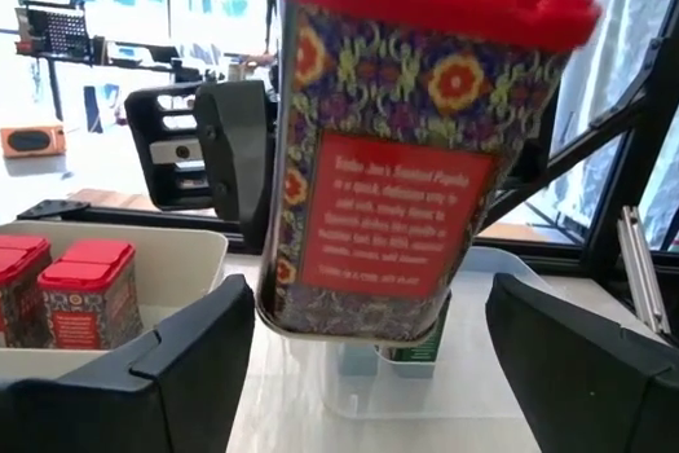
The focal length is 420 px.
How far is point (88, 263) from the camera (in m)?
0.318
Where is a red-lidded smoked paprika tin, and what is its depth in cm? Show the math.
Position in the image: (87, 282)
Endpoints: (44, 299), (135, 290)
Size in the image = √((135 − 44)² + (299 − 290)²) = 91 px
Real size ≈ 7.0 cm
Distance from the camera = focal length × real size ÷ size in the image = 420 × 7.0 ÷ 91 = 32.3 cm
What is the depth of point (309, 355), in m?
0.391
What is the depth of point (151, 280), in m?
0.405
